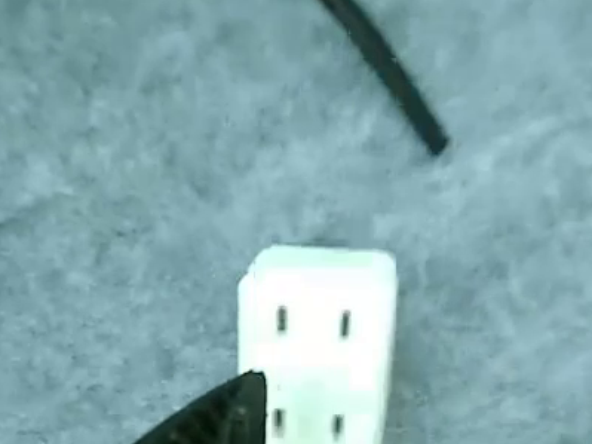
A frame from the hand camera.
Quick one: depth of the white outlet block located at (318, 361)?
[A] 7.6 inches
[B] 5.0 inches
B
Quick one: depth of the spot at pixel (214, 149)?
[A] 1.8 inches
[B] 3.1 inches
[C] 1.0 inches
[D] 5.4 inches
D
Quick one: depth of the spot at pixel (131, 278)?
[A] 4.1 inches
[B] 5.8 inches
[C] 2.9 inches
B
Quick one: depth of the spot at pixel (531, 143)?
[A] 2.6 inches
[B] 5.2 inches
B
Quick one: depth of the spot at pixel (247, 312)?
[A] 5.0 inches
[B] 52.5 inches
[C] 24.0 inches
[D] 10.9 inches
A
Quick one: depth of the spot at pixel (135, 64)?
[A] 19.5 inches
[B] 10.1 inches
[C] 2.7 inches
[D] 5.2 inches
D
